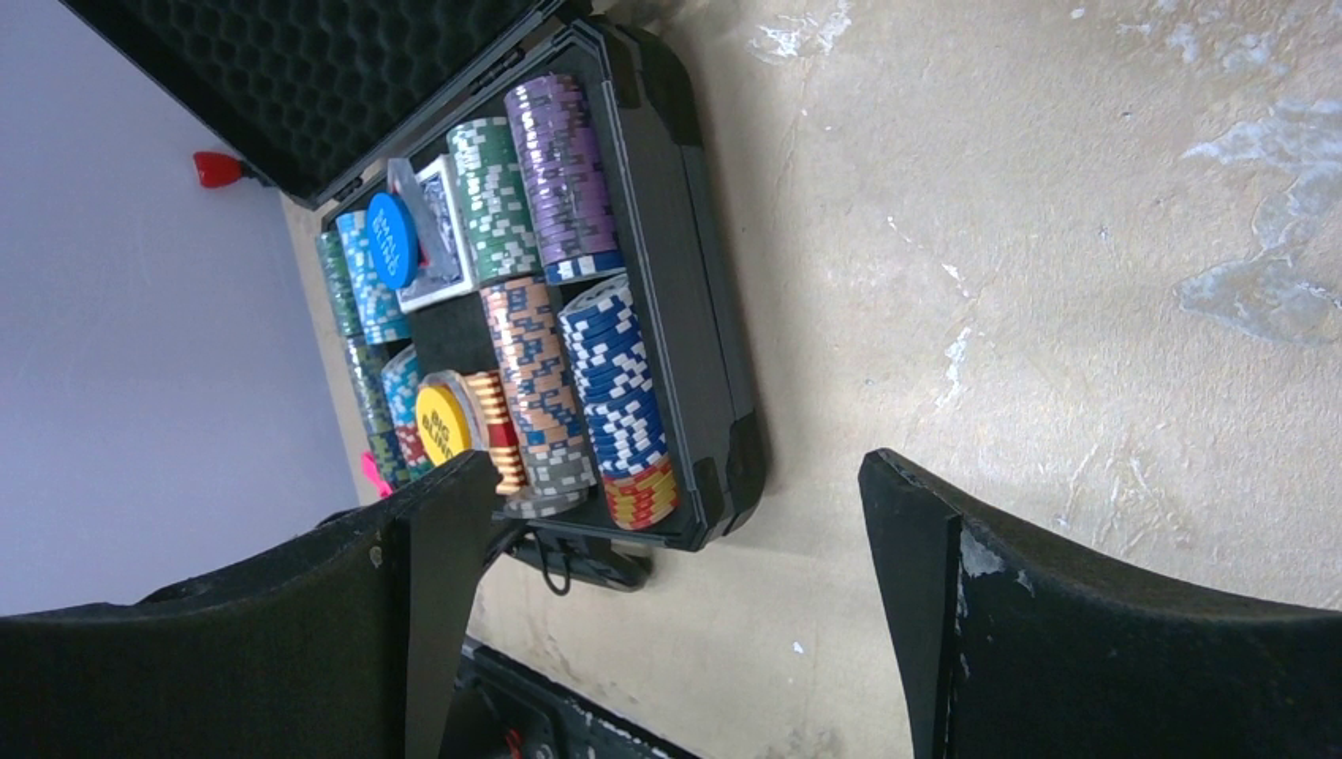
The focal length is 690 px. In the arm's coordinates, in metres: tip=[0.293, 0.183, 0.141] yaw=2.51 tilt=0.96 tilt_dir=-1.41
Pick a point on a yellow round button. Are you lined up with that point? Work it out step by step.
Yellow round button: pixel (445, 434)
Going straight down, the gripper lands at: (947, 361)
Gap right in the picture ~ -0.225 m
Gap up in the picture ~ -0.065 m
Picture right, in the arm's axes = (cos(yaw), sin(yaw)) = (cos(2.51), sin(2.51)) = (-0.807, 0.590)
Picture up, in the arm's axes = (-sin(yaw), cos(yaw)) = (-0.590, -0.807)
Move = gap right * picture right + gap up * picture up = -0.225 * (-0.807, 0.590) + (-0.065) * (-0.590, -0.807) = (0.220, -0.080) m
New position = tip + move = (0.293, 0.183) + (0.220, -0.080) = (0.513, 0.103) m
Distance to move = sqrt(0.220**2 + (-0.080)**2) = 0.234 m
Lined up (within 0.02 m)? 0.234 >= 0.02, so no
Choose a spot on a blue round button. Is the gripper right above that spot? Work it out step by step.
Blue round button: pixel (393, 236)
Going straight down, the gripper lands at: (947, 361)
Gap right in the picture ~ -0.257 m
Gap up in the picture ~ 0.034 m
Picture right, in the arm's axes = (cos(yaw), sin(yaw)) = (cos(2.51), sin(2.51)) = (-0.807, 0.590)
Picture up, in the arm's axes = (-sin(yaw), cos(yaw)) = (-0.590, -0.807)
Move = gap right * picture right + gap up * picture up = -0.257 * (-0.807, 0.590) + 0.034 * (-0.590, -0.807) = (0.187, -0.179) m
New position = tip + move = (0.293, 0.183) + (0.187, -0.179) = (0.480, 0.004) m
Distance to move = sqrt(0.187**2 + (-0.179)**2) = 0.259 m
Lined up (within 0.02 m)? 0.259 >= 0.02, so no
